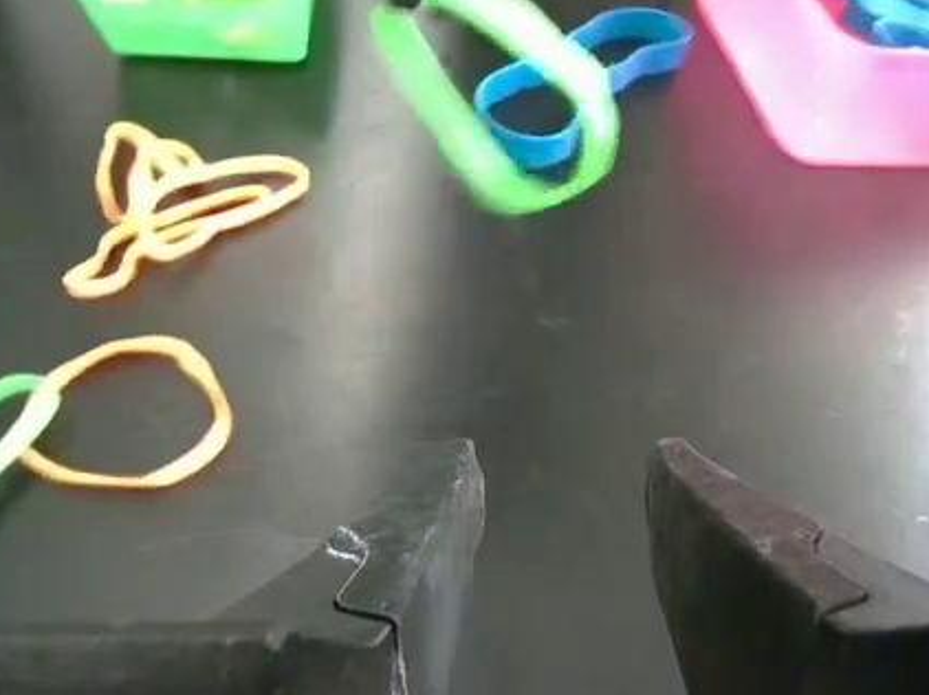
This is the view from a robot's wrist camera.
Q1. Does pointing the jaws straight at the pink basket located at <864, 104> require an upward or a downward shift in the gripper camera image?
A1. up

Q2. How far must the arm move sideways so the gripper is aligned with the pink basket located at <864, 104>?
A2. 149 mm right

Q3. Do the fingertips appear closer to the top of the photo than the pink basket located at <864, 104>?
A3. no

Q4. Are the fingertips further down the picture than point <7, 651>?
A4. no

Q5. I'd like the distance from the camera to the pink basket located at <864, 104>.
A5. approx. 317 mm

